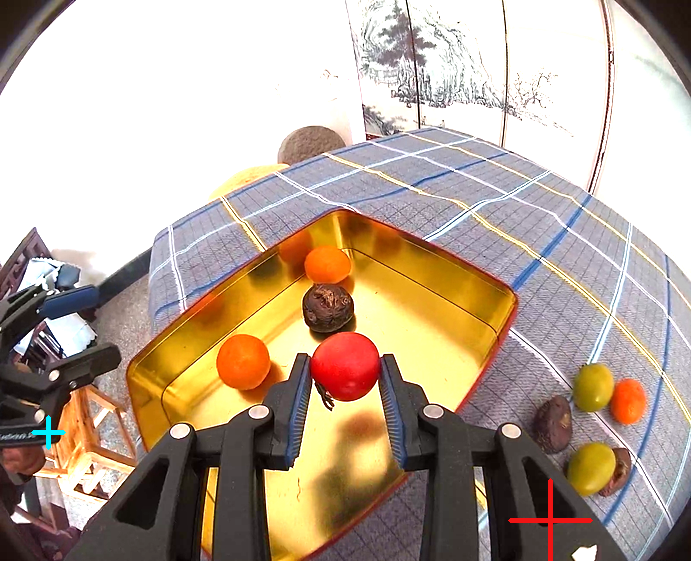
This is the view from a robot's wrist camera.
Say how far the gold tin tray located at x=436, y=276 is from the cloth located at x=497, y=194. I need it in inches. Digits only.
9.1

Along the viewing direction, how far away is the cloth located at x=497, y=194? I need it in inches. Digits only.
12.5

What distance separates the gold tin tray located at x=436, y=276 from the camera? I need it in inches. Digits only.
7.9

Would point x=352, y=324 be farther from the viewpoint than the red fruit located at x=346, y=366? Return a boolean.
true

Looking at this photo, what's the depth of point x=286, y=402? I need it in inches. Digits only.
3.3

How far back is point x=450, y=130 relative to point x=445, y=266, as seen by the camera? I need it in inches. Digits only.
14.3

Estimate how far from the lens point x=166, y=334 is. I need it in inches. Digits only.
6.6

